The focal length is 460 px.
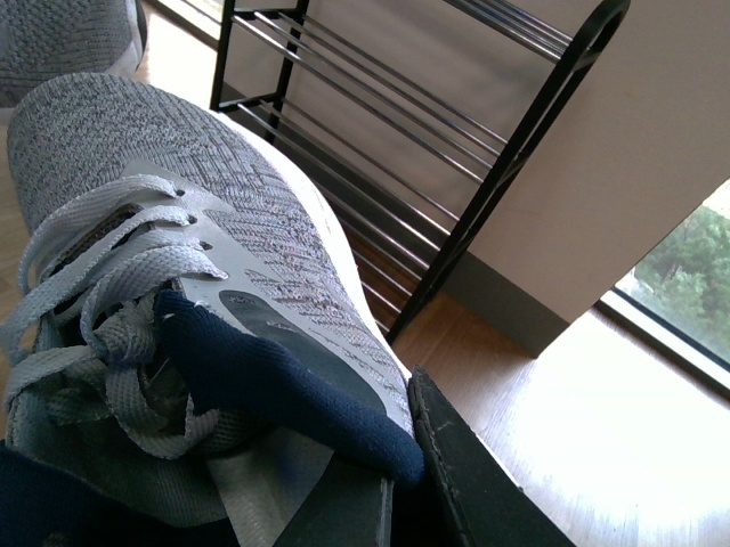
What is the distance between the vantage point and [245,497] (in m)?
0.086

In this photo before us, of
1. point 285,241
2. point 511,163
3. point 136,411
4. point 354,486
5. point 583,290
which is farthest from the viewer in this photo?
point 583,290

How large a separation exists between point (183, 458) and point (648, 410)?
3.716ft

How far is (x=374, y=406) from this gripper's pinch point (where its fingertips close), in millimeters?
22

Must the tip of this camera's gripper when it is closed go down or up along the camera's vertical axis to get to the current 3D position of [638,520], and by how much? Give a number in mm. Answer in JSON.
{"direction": "down", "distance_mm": 393}

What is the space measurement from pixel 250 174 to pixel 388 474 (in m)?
0.115

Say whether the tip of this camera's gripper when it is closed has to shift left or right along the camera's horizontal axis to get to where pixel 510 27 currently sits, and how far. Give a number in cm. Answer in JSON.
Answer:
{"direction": "right", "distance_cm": 13.1}

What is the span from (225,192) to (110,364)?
0.070 meters

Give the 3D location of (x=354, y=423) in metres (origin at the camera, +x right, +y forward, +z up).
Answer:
(-0.002, 0.069, -0.022)

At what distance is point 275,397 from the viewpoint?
0.229 feet

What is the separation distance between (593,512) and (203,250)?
2.847 ft

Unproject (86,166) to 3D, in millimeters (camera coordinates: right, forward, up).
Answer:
(-88, 142, 35)

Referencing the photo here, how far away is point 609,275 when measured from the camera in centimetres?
71.5

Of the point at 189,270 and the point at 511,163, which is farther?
the point at 511,163

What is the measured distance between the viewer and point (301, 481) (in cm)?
8.4

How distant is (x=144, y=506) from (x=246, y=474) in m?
0.026

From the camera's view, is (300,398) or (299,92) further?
(299,92)

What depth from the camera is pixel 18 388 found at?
0.087m

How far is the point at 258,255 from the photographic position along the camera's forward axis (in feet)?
0.395

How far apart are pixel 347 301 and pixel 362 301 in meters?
0.027

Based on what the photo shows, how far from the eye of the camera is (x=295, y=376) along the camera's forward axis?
69 mm

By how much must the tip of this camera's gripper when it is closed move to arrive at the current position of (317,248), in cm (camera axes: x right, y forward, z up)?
(-2.3, 4.1, 3.2)

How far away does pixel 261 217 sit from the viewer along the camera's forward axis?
140mm

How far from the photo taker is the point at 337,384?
0.078m

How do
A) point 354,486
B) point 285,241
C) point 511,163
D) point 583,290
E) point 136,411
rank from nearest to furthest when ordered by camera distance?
point 354,486 < point 136,411 < point 285,241 < point 511,163 < point 583,290

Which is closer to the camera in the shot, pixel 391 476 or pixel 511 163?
pixel 391 476

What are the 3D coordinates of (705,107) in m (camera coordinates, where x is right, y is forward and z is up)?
(0.409, 0.541, 0.206)
